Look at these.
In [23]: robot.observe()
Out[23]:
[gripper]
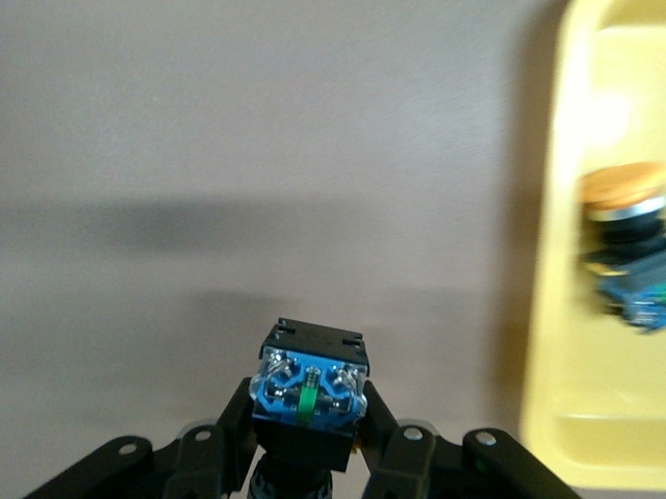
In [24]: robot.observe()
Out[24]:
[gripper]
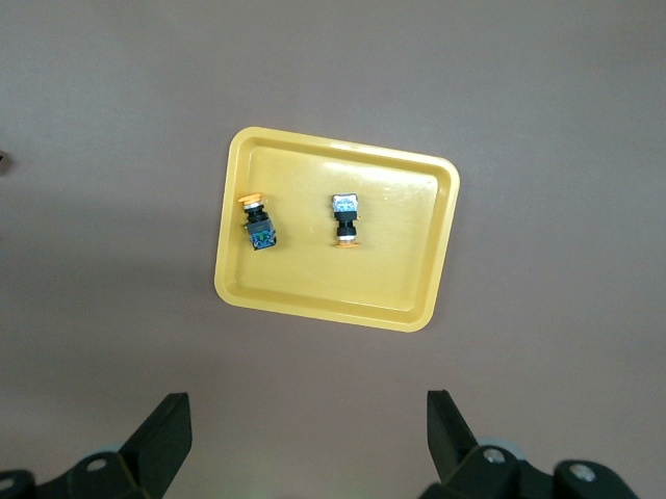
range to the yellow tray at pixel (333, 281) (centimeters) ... 63
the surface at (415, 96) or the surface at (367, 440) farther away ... surface at (367, 440)
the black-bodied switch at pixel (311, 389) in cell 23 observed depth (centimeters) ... 12
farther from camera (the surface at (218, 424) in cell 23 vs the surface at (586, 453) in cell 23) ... surface at (586, 453) in cell 23
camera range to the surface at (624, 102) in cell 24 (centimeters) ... 58
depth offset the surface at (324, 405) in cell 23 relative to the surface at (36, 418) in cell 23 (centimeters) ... -13
